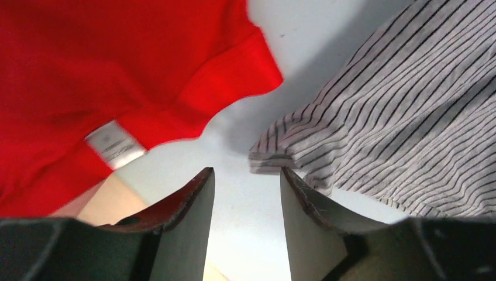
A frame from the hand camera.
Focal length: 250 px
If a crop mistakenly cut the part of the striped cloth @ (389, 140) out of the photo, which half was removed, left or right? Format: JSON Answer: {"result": "right"}
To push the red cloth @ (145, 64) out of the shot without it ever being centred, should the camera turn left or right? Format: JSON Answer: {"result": "right"}
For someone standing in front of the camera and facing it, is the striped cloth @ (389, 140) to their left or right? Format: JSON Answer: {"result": "left"}
